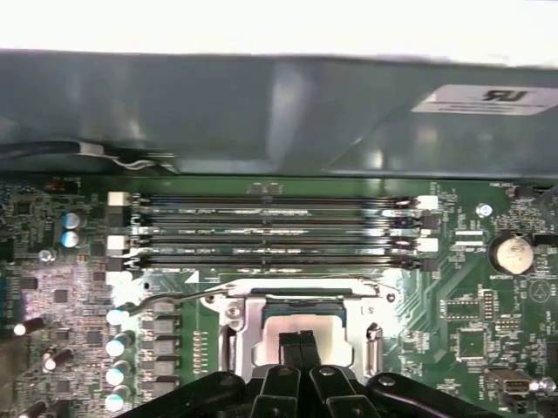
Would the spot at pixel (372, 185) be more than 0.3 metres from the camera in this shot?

Nope.

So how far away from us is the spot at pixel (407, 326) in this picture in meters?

0.183

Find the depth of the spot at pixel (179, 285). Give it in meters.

0.177

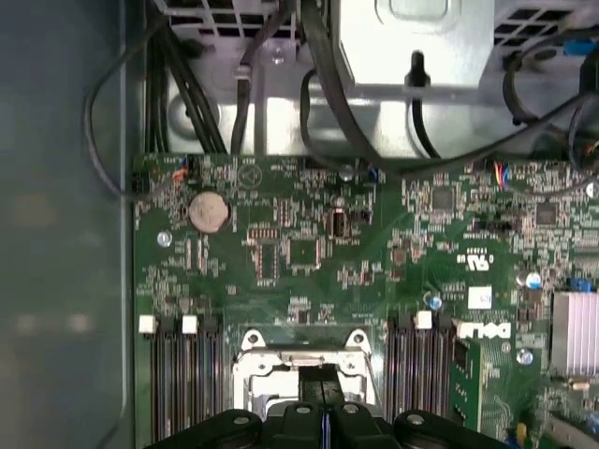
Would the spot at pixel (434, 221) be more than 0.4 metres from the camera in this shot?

Nope.

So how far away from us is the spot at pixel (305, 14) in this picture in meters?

0.126

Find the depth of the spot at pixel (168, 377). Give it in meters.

0.194

